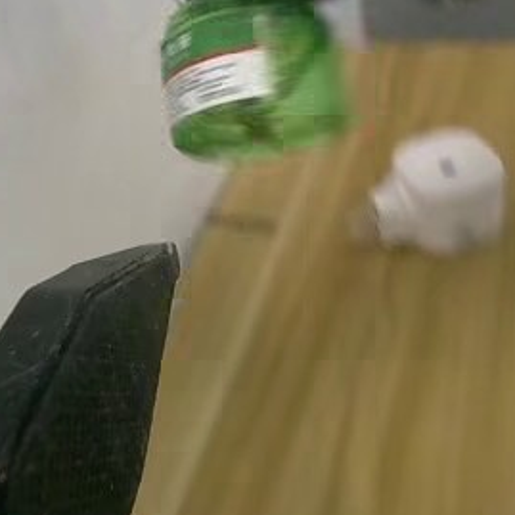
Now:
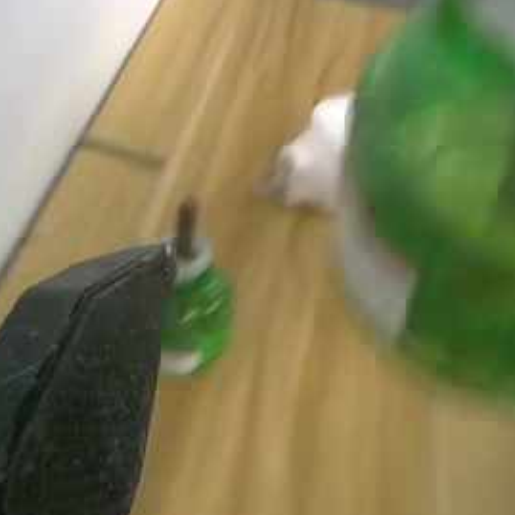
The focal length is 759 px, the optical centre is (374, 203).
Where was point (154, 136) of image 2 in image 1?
[270, 201]
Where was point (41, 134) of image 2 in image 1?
[164, 216]
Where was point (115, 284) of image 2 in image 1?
on the gripper
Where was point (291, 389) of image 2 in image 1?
[381, 419]
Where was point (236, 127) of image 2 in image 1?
[340, 184]
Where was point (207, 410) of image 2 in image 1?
[304, 443]
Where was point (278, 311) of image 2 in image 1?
[372, 348]
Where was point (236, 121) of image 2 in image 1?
[341, 178]
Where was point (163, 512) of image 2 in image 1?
out of view
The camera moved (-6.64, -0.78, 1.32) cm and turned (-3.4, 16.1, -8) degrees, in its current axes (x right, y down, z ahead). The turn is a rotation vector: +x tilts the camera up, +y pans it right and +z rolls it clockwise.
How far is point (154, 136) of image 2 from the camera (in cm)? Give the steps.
Match in image 1: (270, 201)
Lens distortion: small
Corrected for the turn = (270, 201) rotated by (3.4, -16.1, 8) degrees = (42, 122)
Parallax in x = 42 - 154 = -112 px
Pixels from centre = 42 - 374 = -332 px
Depth = (focal length * move right - pixels from centre * move ahead) / parallax = (759 * (-6.64) - (-332) * 1.32) / (-112) = (-5039.76 - (-438.24)) / (-112) = -4601.52 / (-112) = 41.1 cm
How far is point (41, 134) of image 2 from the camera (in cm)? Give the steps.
Match in image 1: (164, 216)
Lens distortion: small
Corrected for the turn = (164, 216) rotated by (3.4, -16.1, 8) degrees = (-89, 120)
Parallax in x = -89 - 41 = -130 px
Pixels from centre = -89 - 374 = -463 px
Depth = (focal length * move right - pixels from centre * move ahead) / parallax = (759 * (-6.64) - (-463) * 1.32) / (-130) = (-5039.76 - (-611.16)) / (-130) = -4428.6 / (-130) = 34.1 cm
